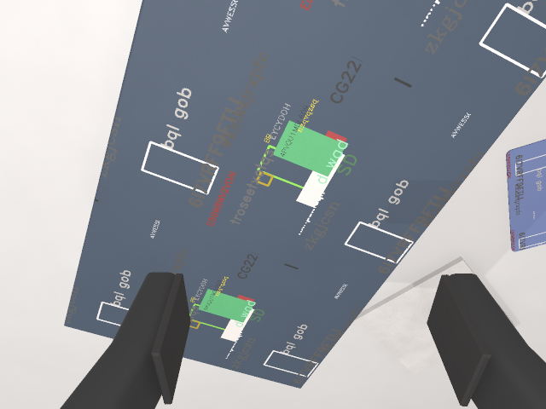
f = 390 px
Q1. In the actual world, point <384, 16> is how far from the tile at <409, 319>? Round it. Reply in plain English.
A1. ~10 inches

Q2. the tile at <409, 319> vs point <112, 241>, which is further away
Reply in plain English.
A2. The tile at <409, 319> is deeper.

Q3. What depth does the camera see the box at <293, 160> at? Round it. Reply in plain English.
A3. Depth: 6 inches.

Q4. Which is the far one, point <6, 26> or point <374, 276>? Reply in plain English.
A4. The farther one is point <6, 26>.

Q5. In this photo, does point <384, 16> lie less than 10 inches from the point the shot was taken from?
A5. Yes.

